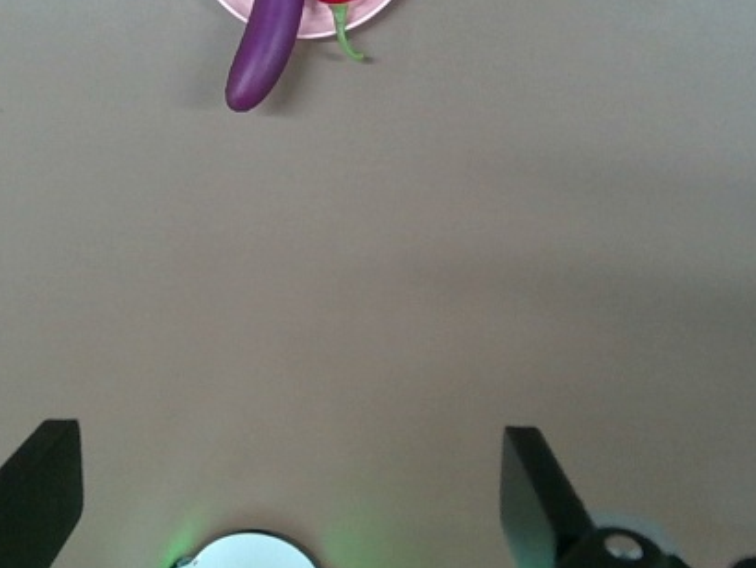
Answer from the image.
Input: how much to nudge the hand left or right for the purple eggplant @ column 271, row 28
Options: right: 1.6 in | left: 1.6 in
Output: left: 1.6 in
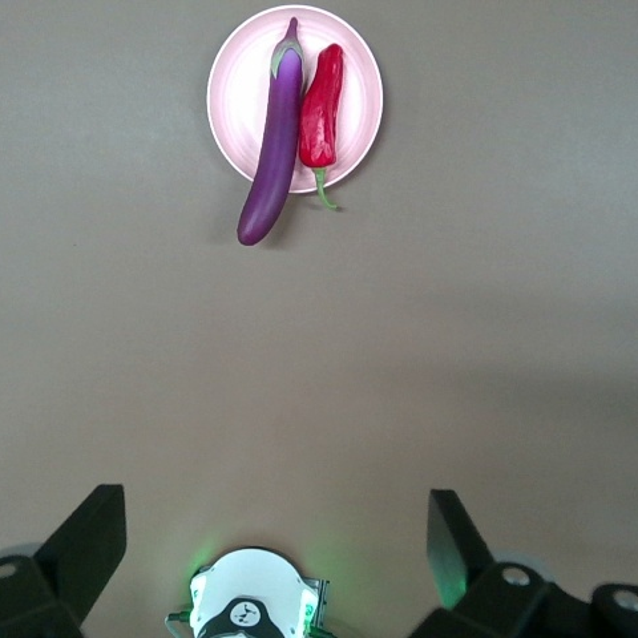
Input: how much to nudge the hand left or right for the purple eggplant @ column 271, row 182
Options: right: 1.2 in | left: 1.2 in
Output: left: 1.2 in
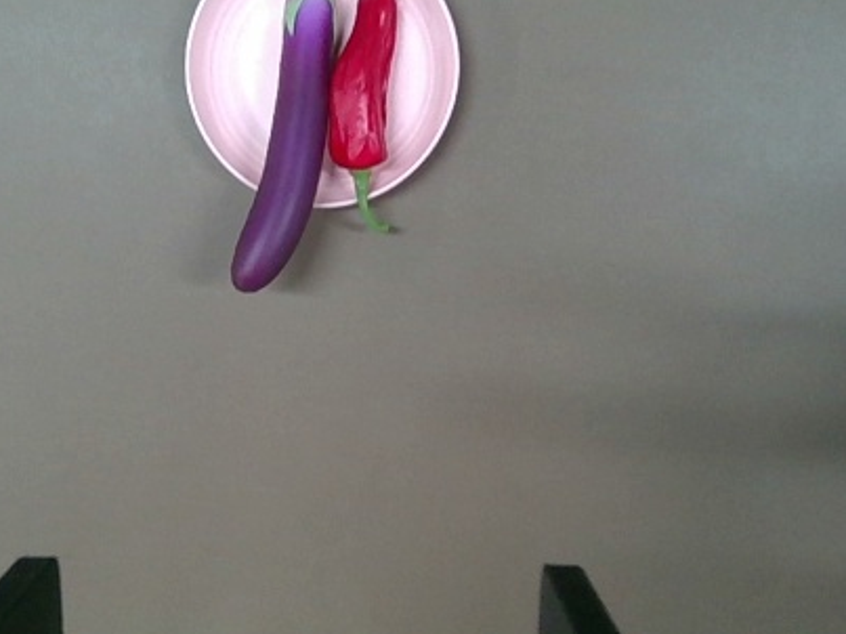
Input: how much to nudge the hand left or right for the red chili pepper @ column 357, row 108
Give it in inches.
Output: Right: 0.5 in
